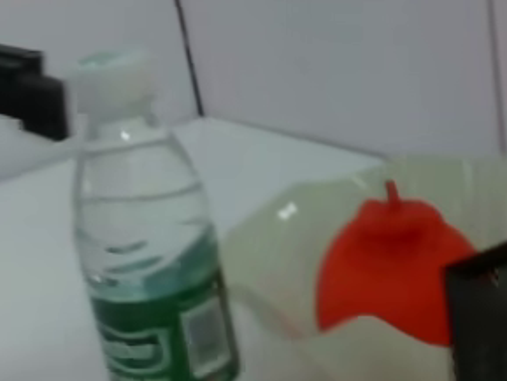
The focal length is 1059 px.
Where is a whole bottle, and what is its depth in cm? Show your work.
Position in the image: (158, 327)
Opposite edges: (81, 269), (218, 241)
Size in pixels = √((218 − 81)² + (269 − 241)²) = 140 px
Physical size ≈ 5.9 cm
Depth = focal length × physical size / size in pixels = 1059 × 5.9 / 140 = 44.6 cm
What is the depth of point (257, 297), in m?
0.503
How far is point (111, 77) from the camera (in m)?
0.416
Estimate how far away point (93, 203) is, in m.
0.431
